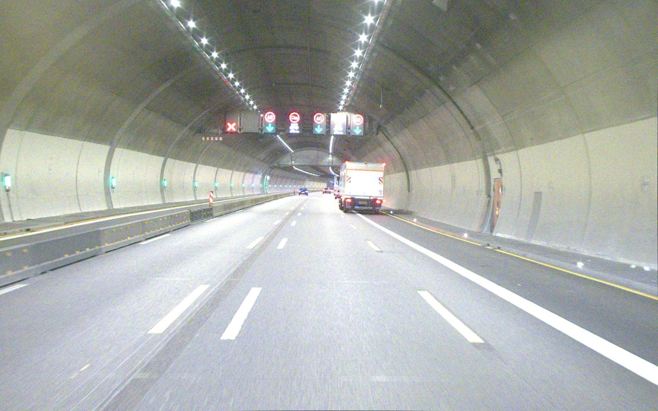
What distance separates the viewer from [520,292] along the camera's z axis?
58.9 feet

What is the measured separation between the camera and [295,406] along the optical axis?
26.8 feet

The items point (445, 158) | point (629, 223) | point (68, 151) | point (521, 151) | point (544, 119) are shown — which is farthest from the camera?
point (445, 158)

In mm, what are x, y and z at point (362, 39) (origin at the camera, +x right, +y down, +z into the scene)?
(1494, -6679, 48684)

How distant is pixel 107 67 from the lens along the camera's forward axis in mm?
41945

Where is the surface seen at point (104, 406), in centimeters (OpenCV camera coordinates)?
(-152, 140, 803)

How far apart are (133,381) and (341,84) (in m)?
65.0

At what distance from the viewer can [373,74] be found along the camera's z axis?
6005 cm

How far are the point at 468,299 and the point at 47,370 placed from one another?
816cm

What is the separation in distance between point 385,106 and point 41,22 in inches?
1705

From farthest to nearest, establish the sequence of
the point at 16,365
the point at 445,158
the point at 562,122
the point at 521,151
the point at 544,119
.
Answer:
the point at 445,158, the point at 521,151, the point at 544,119, the point at 562,122, the point at 16,365

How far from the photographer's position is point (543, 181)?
3712 cm

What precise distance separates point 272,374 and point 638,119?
17089 millimetres

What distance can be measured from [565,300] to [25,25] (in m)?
19.1

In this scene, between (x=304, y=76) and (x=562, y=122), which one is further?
(x=304, y=76)

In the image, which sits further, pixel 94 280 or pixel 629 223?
pixel 629 223

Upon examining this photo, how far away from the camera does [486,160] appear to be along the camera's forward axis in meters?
49.3

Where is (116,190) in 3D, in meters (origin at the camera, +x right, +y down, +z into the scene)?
(-9.96, -0.50, 55.46)

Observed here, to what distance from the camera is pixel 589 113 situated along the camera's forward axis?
28.9 metres

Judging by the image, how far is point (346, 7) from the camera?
41.7 meters

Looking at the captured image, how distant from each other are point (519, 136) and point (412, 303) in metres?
24.9

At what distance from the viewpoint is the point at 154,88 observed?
5322cm

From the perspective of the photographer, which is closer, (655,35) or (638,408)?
(638,408)
